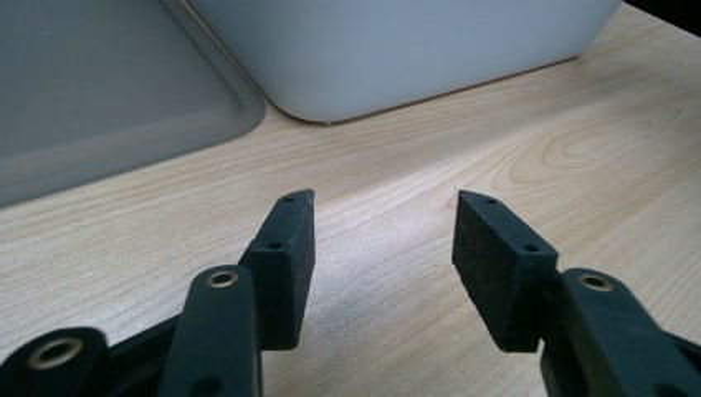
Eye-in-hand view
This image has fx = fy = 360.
What's the range from the camera to point (x=262, y=105)? Reply in plain English.
The camera is 18.5 cm from point (x=262, y=105).

Compare the depth of point (x=108, y=199) and point (x=381, y=174); which is closer to the camera? Reply in plain English.
The closer one is point (x=108, y=199).

Distance of point (x=367, y=53) from the lens? Reply in plain English.
Point (x=367, y=53) sits about 15.9 cm away.

Say which is more distant from the camera: point (x=399, y=45) or point (x=361, y=318). Reply in plain English.
Looks like point (x=399, y=45).

How far from the camera would you say point (x=240, y=48) is? Reply in plain English.
Roughly 18.5 cm.

In three-dimensional space, how far apart are point (x=399, y=45) and point (x=367, y=53)? Reply in plain English.
It comes to 1.8 cm.

Say how far point (x=240, y=48) is from point (x=108, y=199). Reply in plain English.
About 9.9 cm apart.

